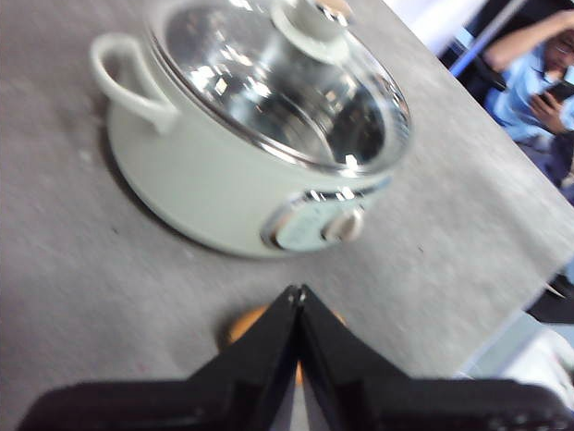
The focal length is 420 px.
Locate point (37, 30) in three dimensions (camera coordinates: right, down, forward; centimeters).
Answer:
(-24.7, -18.4, 42.2)

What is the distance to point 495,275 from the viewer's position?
21.82 inches

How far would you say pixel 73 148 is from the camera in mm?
361

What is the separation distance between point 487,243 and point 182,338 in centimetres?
45.9

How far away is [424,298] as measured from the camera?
462mm

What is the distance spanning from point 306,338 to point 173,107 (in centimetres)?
20.5

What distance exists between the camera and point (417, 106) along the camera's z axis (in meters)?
0.742

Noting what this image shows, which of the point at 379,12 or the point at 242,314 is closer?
the point at 242,314

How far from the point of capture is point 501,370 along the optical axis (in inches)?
17.96

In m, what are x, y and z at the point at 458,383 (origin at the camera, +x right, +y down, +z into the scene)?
(0.023, 0.023, 0.057)

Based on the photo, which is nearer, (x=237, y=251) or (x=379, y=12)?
(x=237, y=251)

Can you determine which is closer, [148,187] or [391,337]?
[148,187]

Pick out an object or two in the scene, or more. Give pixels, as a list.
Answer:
- seated person [549, 75]

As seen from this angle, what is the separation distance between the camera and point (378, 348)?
0.392 m

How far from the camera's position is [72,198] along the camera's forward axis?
33.4cm

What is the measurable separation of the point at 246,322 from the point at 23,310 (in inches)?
5.77

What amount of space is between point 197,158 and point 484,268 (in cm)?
43.3

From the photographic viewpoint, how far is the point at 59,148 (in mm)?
355
